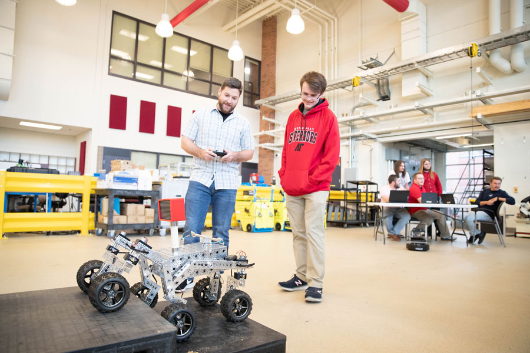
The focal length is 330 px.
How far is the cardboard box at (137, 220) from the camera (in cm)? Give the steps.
Edges: (126, 219), (145, 219)
Real size ≈ 29.1 cm
Size in pixels = 145 - 126 = 19 px
Depth = focal length · real size / size in pixels = 330 · 29.1 / 19 = 505.4 cm
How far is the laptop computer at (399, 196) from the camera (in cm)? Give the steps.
Edges: (389, 196), (408, 196)
Real size ≈ 29.8 cm
Size in pixels = 408 - 389 = 19 px
Depth = focal length · real size / size in pixels = 330 · 29.8 / 19 = 517.6 cm
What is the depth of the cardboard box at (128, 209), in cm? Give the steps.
Edges: (120, 209), (135, 209)
Real size ≈ 23.6 cm
Size in pixels = 135 - 120 = 15 px
Depth = focal length · real size / size in pixels = 330 · 23.6 / 15 = 519.2 cm
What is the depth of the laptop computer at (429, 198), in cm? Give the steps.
Edges: (421, 197), (439, 197)
Real size ≈ 27.2 cm
Size in pixels = 439 - 421 = 18 px
Depth = focal length · real size / size in pixels = 330 · 27.2 / 18 = 498.7 cm
